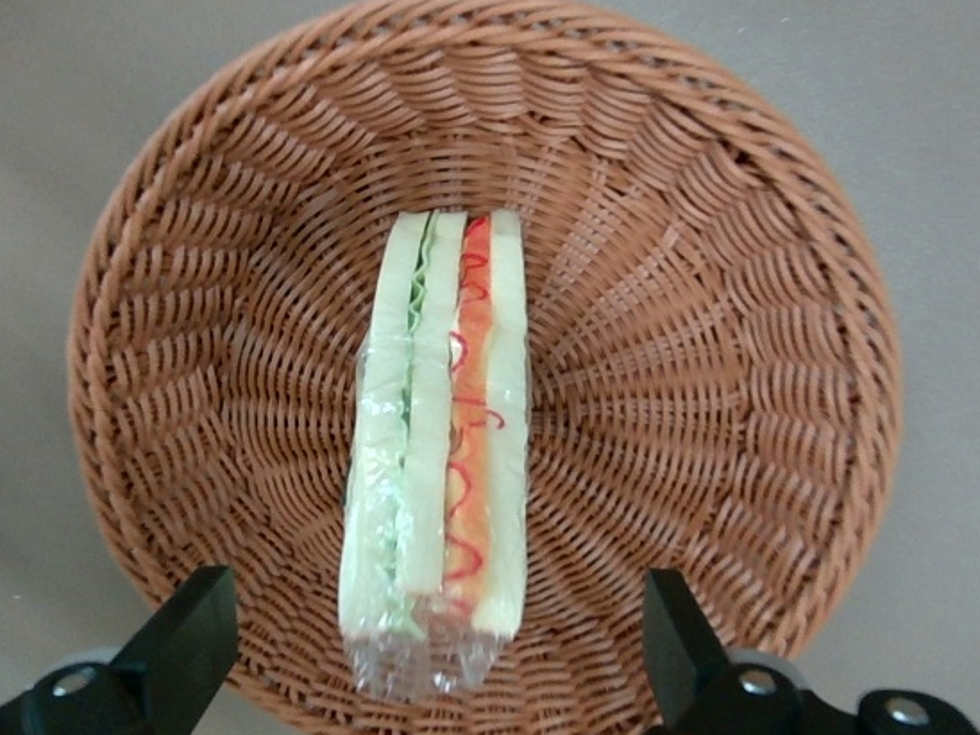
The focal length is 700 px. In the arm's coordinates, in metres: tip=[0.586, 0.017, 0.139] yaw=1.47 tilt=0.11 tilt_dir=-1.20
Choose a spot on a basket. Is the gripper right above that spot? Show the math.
Basket: pixel (716, 396)
Going straight down, the gripper lands at: (457, 536)
Error right in the image ≈ 0.089 m
Error up in the image ≈ 0.010 m
Image right, in the arm's axes = (cos(yaw), sin(yaw)) = (cos(1.47), sin(1.47)) = (0.101, 0.995)
Image up, in the arm's axes = (-sin(yaw), cos(yaw)) = (-0.995, 0.101)
Move = error right × image right + error up × image up = 0.089 × (0.101, 0.995) + 0.010 × (-0.995, 0.101) = (-0.001, 0.090) m
New position = tip + move = (0.586, 0.017) + (-0.001, 0.090) = (0.585, 0.107) m
Distance to move = √((-0.001)² + 0.090²) = 0.090 m
Lined up (within 0.02 m)? 0.090 ≥ 0.02, so no
